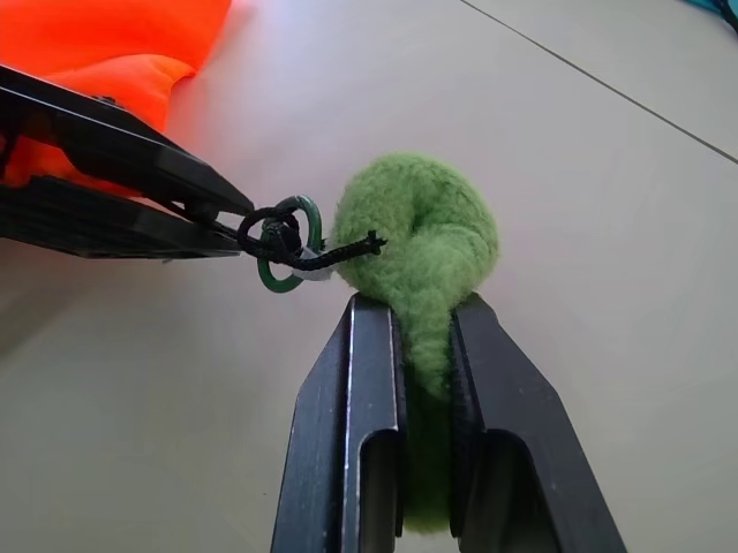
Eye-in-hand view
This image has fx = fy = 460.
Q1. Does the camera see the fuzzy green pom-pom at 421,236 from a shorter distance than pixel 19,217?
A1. yep

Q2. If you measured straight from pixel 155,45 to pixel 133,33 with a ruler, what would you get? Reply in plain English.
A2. Looks like 0.4 in.

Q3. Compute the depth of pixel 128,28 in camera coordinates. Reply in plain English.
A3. I'd say 8.0 in.

